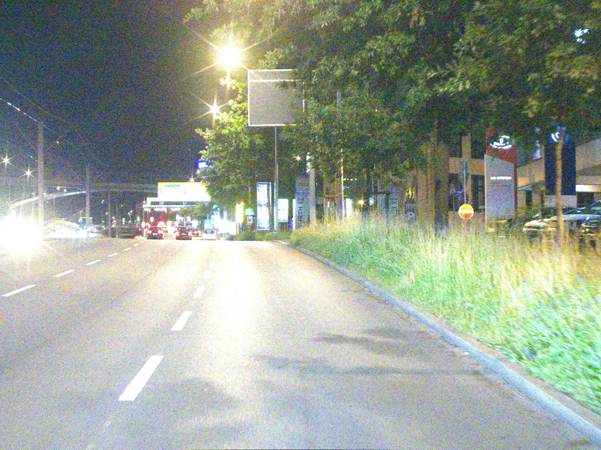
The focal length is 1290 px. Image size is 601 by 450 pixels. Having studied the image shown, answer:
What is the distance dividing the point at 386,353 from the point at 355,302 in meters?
7.26

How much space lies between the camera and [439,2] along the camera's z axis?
81.9 ft

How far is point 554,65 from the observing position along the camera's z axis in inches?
640

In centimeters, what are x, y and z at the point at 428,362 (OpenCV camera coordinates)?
(128, 137, 1288)

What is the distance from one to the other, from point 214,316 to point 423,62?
9.66m

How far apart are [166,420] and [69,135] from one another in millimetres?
71668

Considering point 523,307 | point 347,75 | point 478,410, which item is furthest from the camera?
point 347,75

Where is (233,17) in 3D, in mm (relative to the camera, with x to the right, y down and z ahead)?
(-1368, -4192, 26077)

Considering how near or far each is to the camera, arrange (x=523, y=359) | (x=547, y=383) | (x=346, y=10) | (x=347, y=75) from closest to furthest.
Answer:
(x=547, y=383)
(x=523, y=359)
(x=346, y=10)
(x=347, y=75)

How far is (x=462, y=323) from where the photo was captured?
52.1 ft

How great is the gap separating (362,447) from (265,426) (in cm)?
101

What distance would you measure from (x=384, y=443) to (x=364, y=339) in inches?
269

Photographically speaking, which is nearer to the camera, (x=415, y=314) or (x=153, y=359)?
(x=153, y=359)

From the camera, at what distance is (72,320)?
17.2 metres

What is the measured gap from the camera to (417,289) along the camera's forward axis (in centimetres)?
2206

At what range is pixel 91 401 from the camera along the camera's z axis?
10055 mm

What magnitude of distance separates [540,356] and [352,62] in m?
12.6

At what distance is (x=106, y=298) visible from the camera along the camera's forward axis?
69.1 feet

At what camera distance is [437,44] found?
78.9ft

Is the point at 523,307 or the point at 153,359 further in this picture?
the point at 523,307

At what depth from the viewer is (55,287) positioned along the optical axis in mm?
23743

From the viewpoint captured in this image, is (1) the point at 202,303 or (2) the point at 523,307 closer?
(2) the point at 523,307

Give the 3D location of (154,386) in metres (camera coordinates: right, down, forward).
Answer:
(-1.24, 1.37, 10.92)
